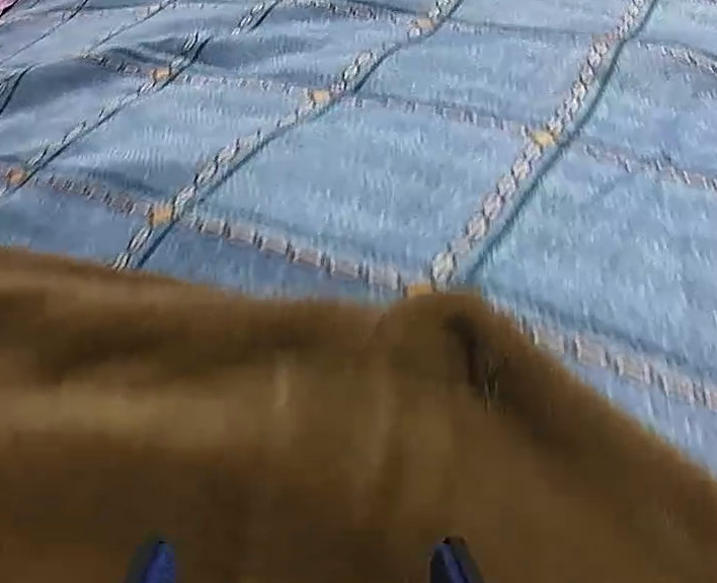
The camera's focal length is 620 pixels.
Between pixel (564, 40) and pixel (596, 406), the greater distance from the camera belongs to pixel (564, 40).
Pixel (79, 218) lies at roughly 29.1 centimetres from the camera.
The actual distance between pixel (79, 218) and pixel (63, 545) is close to 19.2 centimetres.
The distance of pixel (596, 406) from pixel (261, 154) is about 21.3 centimetres.
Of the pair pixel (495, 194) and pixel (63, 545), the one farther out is pixel (495, 194).
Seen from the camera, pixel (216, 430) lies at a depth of 16.3 centimetres.
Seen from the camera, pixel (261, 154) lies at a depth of 30.9 centimetres.
